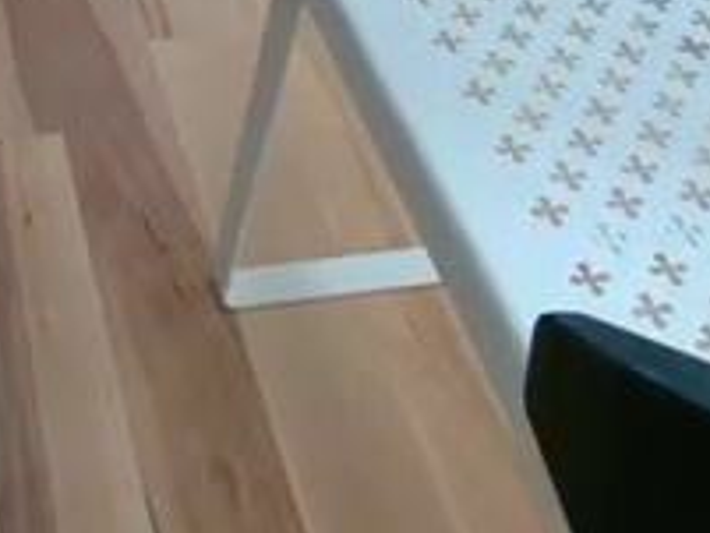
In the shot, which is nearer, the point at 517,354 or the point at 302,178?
the point at 517,354

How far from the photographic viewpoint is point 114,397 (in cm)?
35.6

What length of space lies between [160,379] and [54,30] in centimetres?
17.1

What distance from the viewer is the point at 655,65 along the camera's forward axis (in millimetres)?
264

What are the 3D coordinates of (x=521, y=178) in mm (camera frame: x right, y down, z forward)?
(30, -17, 233)

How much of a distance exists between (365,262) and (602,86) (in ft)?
0.550

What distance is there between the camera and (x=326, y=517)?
1.151 feet

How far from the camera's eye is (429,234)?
230 mm

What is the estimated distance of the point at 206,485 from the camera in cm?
34.7

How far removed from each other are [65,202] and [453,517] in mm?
165

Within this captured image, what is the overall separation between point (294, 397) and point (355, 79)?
0.482 feet

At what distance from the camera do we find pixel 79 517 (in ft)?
1.081

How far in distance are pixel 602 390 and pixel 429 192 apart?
12.9 centimetres

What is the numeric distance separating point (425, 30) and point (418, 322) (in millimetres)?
164

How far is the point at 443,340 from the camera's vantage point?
0.401m

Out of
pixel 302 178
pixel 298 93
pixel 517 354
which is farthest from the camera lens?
pixel 298 93

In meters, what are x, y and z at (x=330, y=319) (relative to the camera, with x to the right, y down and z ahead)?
(-0.010, 0.017, 0.396)

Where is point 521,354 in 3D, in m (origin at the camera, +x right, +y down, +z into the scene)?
(0.026, 0.014, 0.207)

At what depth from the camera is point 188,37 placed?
46.8 centimetres

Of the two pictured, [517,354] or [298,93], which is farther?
[298,93]

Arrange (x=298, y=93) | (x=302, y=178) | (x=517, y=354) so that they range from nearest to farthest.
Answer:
(x=517, y=354) < (x=302, y=178) < (x=298, y=93)

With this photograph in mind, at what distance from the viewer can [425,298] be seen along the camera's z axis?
1.350 ft
